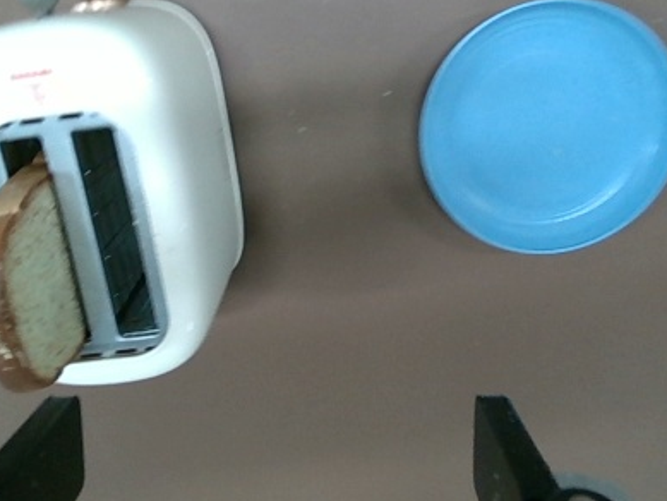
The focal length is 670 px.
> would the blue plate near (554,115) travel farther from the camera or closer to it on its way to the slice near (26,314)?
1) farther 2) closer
2) closer
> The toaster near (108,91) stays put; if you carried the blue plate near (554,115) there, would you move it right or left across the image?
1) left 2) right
1) left
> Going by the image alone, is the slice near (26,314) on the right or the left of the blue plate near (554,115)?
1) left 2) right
1) left
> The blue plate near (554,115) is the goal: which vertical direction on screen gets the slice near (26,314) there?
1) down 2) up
2) up
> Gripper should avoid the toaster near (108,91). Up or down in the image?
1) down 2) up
1) down
